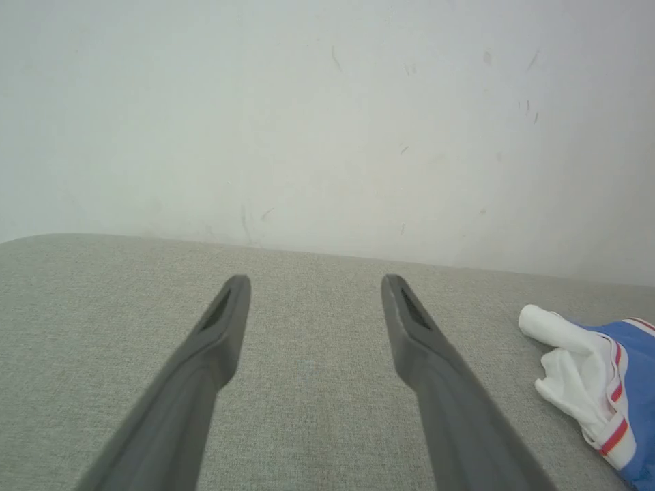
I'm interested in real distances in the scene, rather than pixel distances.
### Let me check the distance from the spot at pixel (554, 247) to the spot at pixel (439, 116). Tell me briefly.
0.321 m or so.

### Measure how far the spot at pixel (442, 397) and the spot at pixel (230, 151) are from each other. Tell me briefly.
About 0.488 m apart.

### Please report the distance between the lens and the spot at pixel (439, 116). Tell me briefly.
Maybe 0.473 m.

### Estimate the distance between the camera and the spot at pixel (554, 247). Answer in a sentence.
It's about 0.582 m away.

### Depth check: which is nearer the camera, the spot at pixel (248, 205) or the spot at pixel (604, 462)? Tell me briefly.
Should be the spot at pixel (604, 462).

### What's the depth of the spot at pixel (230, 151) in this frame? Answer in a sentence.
The camera is 0.494 m from the spot at pixel (230, 151).

